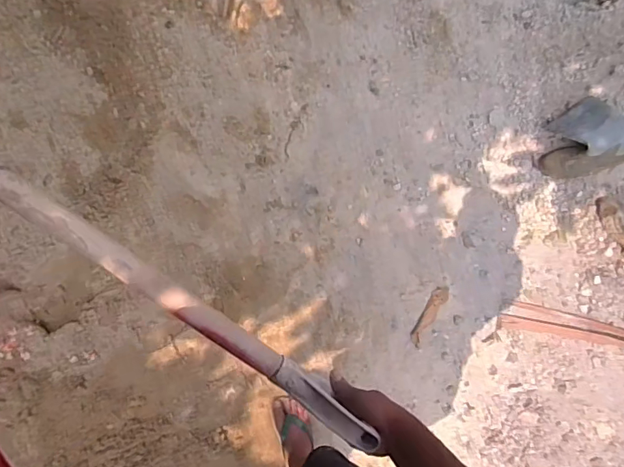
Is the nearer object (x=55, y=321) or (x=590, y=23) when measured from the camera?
(x=55, y=321)

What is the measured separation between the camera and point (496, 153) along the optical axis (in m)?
1.641

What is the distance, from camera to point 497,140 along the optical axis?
5.421 ft

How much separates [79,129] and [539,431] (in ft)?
5.596

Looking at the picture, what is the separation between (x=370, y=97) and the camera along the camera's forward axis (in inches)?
66.05

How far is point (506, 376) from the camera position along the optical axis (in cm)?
151.0

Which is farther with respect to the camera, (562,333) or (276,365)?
(562,333)

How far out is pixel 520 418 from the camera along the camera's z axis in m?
1.487

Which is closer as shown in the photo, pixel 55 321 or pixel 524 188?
pixel 55 321

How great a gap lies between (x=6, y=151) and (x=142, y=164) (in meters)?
0.382

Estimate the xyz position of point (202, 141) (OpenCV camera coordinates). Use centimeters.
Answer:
(-34.9, -29.3, 150.0)

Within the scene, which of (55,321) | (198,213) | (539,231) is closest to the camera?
(55,321)

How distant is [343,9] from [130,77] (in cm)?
80.7

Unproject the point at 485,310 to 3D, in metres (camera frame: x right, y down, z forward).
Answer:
(0.566, 0.252, 1.539)

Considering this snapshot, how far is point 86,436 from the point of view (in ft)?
3.984

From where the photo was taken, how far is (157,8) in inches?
60.07

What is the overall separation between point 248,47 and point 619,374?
1.631m

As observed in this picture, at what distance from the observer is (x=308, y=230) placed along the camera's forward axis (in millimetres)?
1528

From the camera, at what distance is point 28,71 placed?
146.1 centimetres

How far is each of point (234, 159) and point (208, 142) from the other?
96 millimetres

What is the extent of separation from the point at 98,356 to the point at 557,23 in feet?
6.198

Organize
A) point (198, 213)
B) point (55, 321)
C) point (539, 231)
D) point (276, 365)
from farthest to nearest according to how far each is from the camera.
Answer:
point (539, 231) > point (198, 213) > point (55, 321) > point (276, 365)

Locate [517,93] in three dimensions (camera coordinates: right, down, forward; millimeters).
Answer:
(737, -503, 1692)
